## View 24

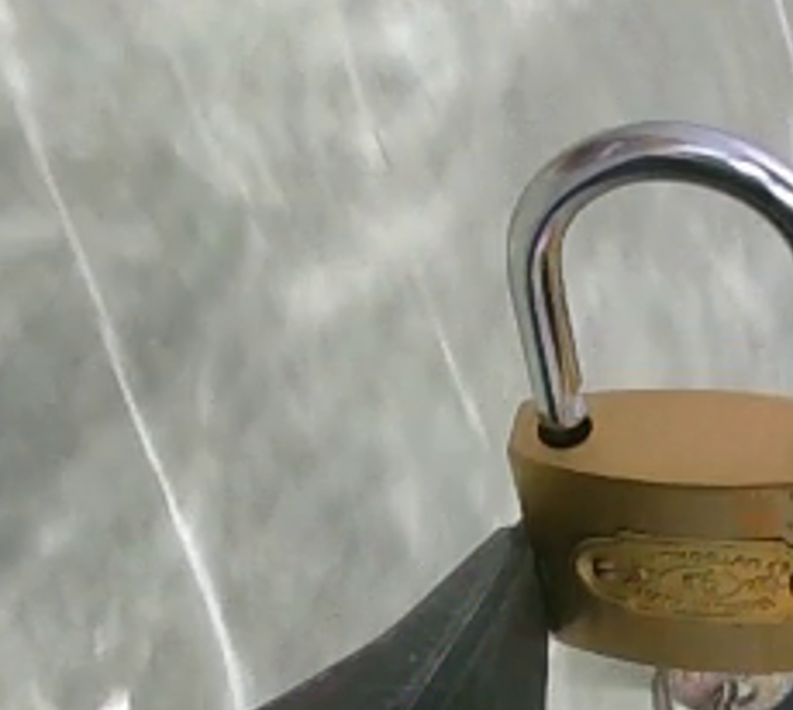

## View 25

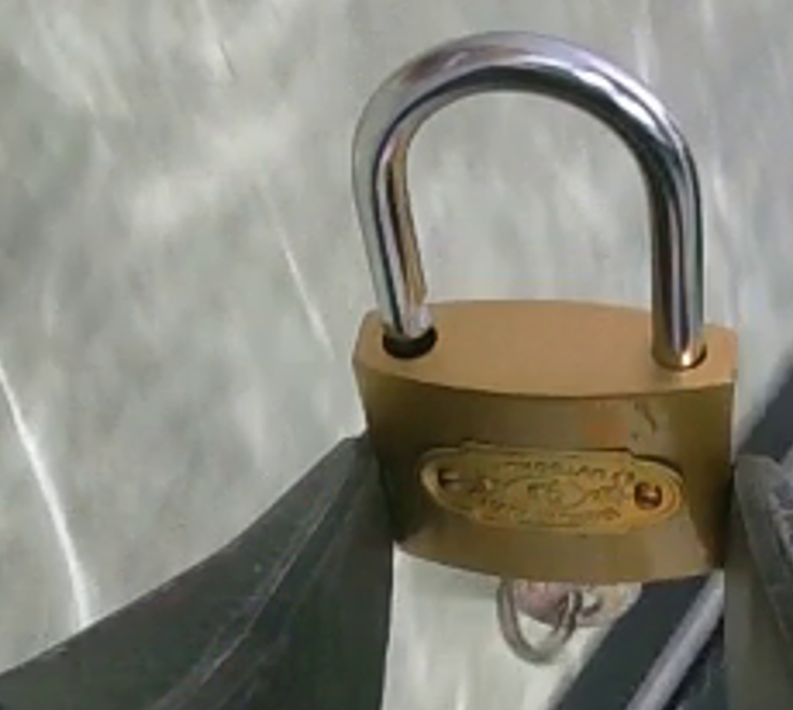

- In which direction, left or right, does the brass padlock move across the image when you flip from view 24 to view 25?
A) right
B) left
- B)
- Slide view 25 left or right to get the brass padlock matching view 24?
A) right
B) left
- A)
